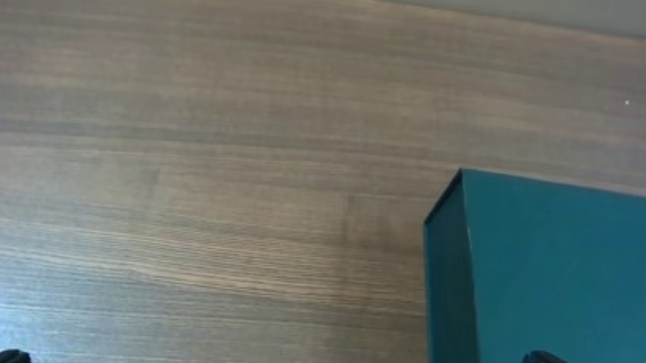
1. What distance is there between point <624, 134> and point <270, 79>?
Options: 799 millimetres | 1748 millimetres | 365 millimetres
365 millimetres
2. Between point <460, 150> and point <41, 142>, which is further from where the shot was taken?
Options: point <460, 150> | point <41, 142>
point <460, 150>
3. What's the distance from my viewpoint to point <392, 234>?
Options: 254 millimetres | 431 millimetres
431 millimetres
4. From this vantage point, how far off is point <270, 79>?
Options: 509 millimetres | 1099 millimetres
509 millimetres
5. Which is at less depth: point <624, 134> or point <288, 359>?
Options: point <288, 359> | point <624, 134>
point <288, 359>
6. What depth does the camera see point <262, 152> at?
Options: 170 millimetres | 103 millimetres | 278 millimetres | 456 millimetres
456 millimetres
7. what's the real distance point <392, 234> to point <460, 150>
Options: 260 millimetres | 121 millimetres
121 millimetres
